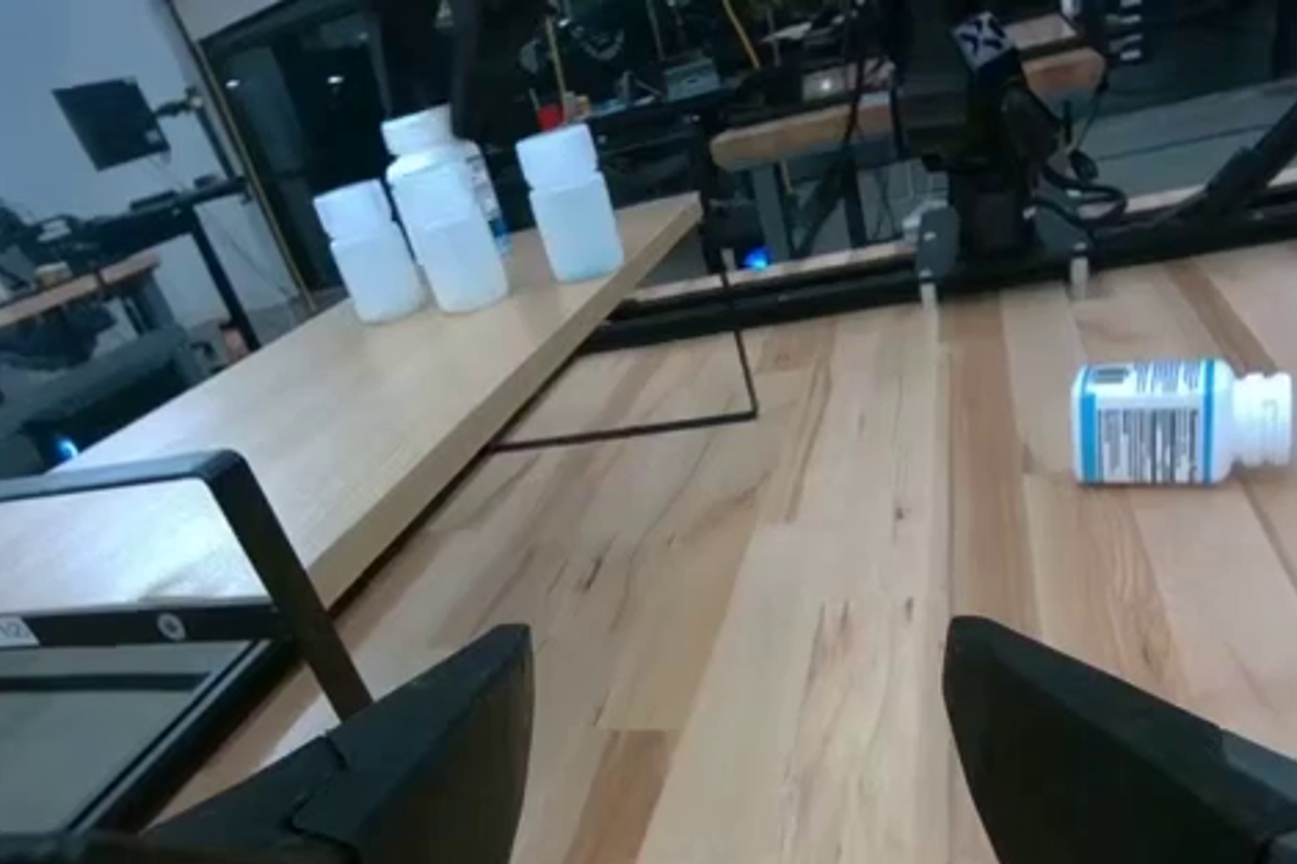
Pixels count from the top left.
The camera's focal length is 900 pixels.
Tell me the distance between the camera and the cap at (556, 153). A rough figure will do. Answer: 37 cm
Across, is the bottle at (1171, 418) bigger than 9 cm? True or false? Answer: false
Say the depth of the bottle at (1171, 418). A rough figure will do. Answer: 38 cm
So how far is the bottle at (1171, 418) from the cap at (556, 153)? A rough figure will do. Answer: 28 cm
